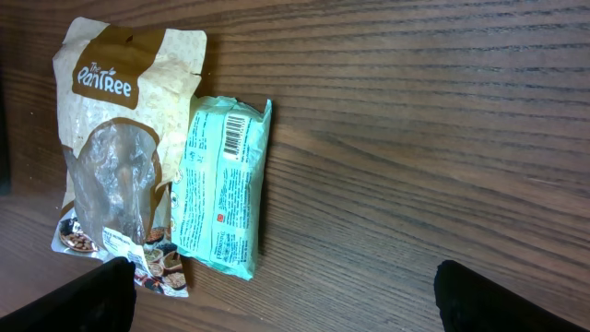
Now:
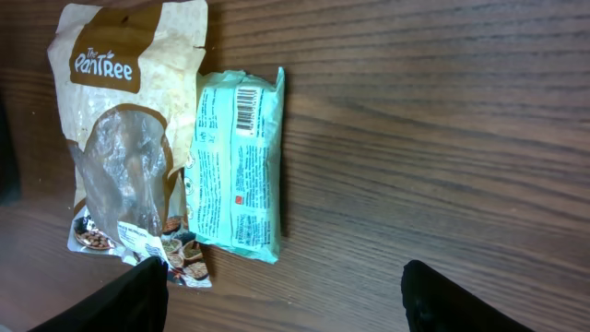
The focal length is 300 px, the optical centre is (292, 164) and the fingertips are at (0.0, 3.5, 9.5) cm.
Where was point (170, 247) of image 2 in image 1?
[151, 256]
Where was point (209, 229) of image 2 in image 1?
[190, 242]
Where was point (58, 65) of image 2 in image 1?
[61, 75]
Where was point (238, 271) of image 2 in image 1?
[215, 284]
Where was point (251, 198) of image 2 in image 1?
[231, 217]
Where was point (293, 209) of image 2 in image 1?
[271, 230]
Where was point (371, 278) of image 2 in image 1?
[338, 302]
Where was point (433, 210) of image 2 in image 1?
[399, 243]
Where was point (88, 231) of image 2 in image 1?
[74, 232]
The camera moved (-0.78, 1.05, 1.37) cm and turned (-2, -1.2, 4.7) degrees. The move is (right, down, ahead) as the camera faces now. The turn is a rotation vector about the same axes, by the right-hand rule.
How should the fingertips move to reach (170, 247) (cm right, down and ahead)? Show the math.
In image 1: (151, 256)
Lens distortion: small
Without the rotation = (151, 256) rotated by (2, 1.2, -4.7) degrees = (167, 255)
Parallax in y = 255 - 247 = 8 px, too small to triangulate
Depth ~ 22.9 cm
Right of the camera = (x - centre x) * depth / focal length = (170 - 292) * 22.9 / 300 = -9.3 cm
Down from the camera = (y - centre y) * depth / focal length = (247 - 164) * 22.9 / 300 = 6.3 cm
From the fingertips = (right, down, depth) - fingertips = (-9.3, 6.3, 22.9) - (0.0, 3.5, 9.5) = (-9.3, 2.8, 13.4) cm
Would closing now pinch that exact spot? no
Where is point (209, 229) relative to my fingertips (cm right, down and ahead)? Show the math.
In image 1: (190, 242)
Lens distortion: small
Without the rotation = (190, 242) rotated by (2, 1.2, -4.7) degrees = (204, 238)
Parallax in y = 238 - 229 = 9 px, too small to triangulate
Depth ~ 20.9 cm
Right of the camera = (x - centre x) * depth / focal length = (209 - 292) * 20.9 / 300 = -5.8 cm
Down from the camera = (y - centre y) * depth / focal length = (229 - 164) * 20.9 / 300 = 4.5 cm
From the fingertips = (right, down, depth) - fingertips = (-5.8, 4.5, 20.9) - (0.0, 3.5, 9.5) = (-5.8, 1.0, 11.4) cm
Would closing now pinch that exact spot? no
